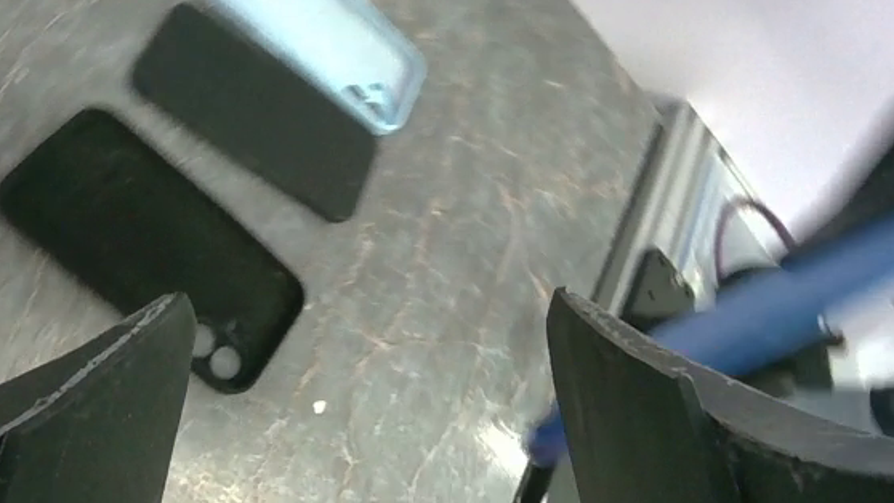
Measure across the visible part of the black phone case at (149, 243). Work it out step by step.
Real size ≈ 15.4 cm
Opposite edges: (37, 148), (275, 350)
Apparent size = √((275 - 37)² + (350 - 148)²) = 312 px
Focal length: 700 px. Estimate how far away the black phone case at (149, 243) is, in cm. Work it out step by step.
Depth = focal length · real size / apparent size = 700 · 15.4 / 312 = 34.6 cm
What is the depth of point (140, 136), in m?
0.357
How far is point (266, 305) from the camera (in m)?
0.373
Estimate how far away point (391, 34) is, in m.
0.477
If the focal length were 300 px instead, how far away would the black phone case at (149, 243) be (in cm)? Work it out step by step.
Depth = focal length · real size / apparent size = 300 · 15.4 / 312 = 14.8 cm
